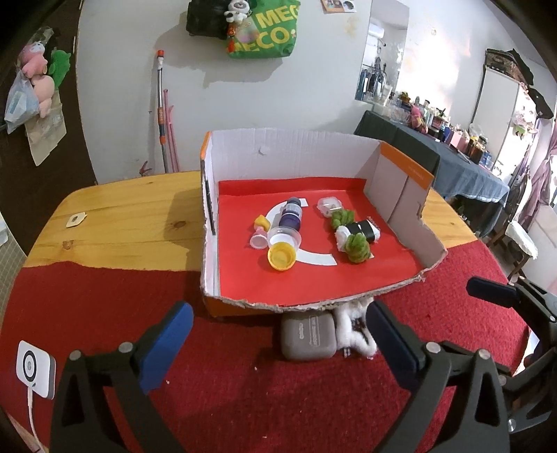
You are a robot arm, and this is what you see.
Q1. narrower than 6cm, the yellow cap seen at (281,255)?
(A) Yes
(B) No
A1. A

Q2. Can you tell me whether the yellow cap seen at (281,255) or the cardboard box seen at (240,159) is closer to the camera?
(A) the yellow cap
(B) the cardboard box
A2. A

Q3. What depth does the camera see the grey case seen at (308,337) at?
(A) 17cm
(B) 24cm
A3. A

